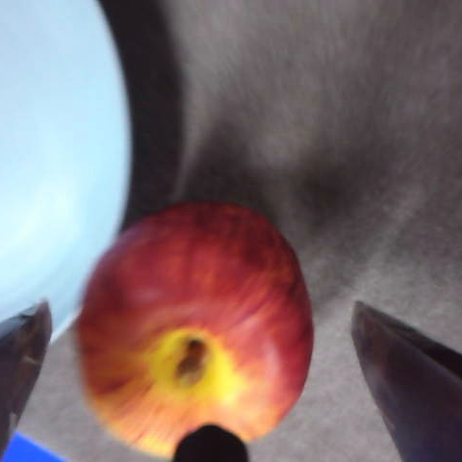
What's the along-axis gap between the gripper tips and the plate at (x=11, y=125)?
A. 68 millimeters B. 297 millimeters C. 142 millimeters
A
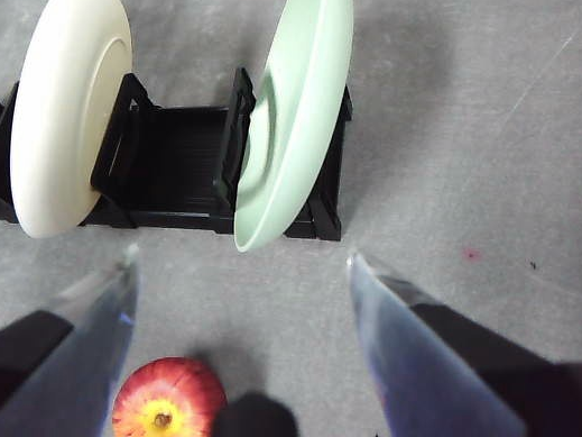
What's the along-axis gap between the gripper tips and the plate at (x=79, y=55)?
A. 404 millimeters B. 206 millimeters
B
